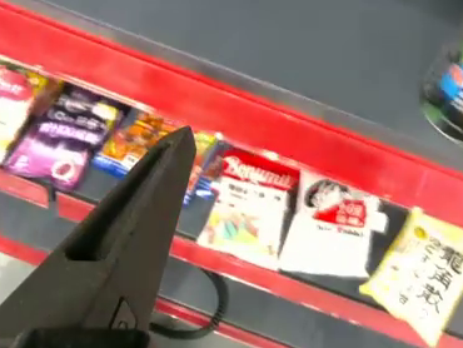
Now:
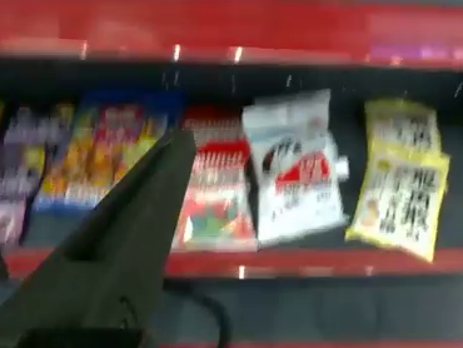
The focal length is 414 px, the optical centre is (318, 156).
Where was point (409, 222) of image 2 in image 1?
[424, 298]
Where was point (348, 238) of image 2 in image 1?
[362, 292]
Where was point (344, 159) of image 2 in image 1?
[384, 215]
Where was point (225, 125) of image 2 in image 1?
hidden
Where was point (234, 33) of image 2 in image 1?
[323, 155]
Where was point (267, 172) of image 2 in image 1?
[308, 201]
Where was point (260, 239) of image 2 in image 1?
[281, 261]
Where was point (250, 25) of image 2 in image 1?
[340, 154]
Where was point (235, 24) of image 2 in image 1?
[327, 148]
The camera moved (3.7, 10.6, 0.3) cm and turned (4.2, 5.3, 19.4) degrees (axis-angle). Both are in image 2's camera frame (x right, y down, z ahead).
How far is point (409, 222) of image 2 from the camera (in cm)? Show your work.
Same point in image 1: (424, 298)
Lens distortion: small
Without the rotation = (424, 298) rotated by (-4.2, -5.3, -19.4) degrees = (433, 291)
Disparity in y = 291 − 222 = 69 px
Pixels from centre = 291 − 156 = 135 px
Depth = (focal length × move down − pixels from centre × move ahead) ÷ disparity = (414 × 10.6 − 135 × 0.3) ÷ 69 = (4388.4 − 40.5) ÷ 69 = 4347.9 ÷ 69 = 63.0 cm
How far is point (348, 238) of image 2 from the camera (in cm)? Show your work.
Same point in image 1: (362, 292)
Lens distortion: small
Without the rotation = (362, 292) rotated by (-4.2, -5.3, -19.4) degrees = (373, 308)
Disparity in y = 308 − 238 = 70 px
Pixels from centre = 308 − 156 = 152 px
Depth = (focal length × move down − pixels from centre × move ahead) ÷ disparity = (414 × 10.6 − 152 × 0.3) ÷ 70 = (4388.4 − 45.6) ÷ 70 = 4342.8 ÷ 70 = 62.0 cm
